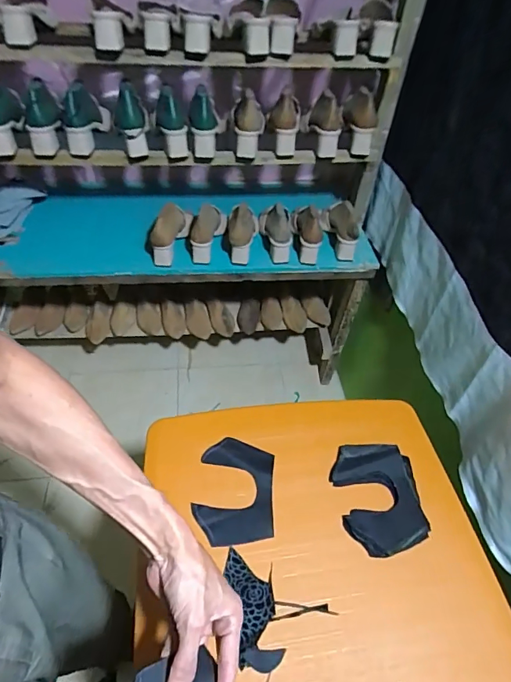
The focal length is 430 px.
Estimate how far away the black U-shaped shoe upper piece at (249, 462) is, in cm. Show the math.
Endpoints: (229, 437), (229, 546)
Actual span ~ 16.3 cm
Span in pixels = 546 - 437 = 109 px
Depth = focal length * actual span / span in pixels = 430 * 16.3 / 109 = 64.3 cm
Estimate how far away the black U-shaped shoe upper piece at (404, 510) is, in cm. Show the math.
Endpoints: (357, 444), (393, 556)
Actual span ~ 17.7 cm
Span in pixels = sqrt((393 - 357)**2 + (556 - 444)**2) = 118 px
Depth = focal length * actual span / span in pixels = 430 * 17.7 / 118 = 64.5 cm
